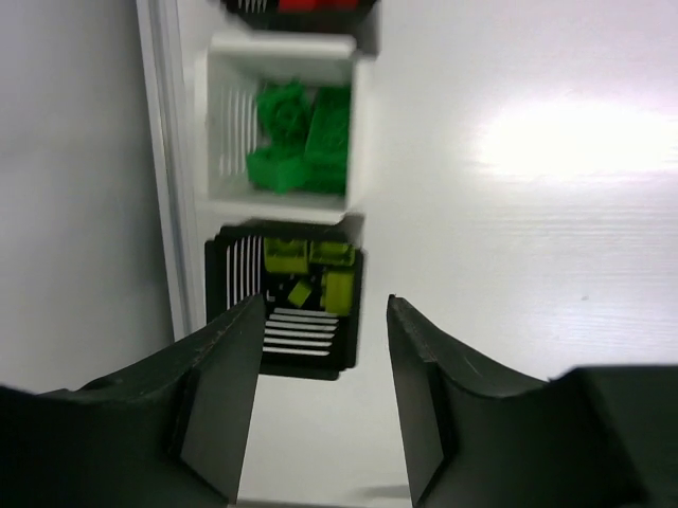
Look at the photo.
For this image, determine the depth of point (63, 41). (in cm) 29 cm
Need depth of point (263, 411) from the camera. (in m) 0.36 m
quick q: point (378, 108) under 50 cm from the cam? yes
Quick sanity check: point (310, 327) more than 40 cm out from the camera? no
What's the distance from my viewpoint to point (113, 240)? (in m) 0.35 m
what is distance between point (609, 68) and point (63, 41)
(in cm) 38 cm
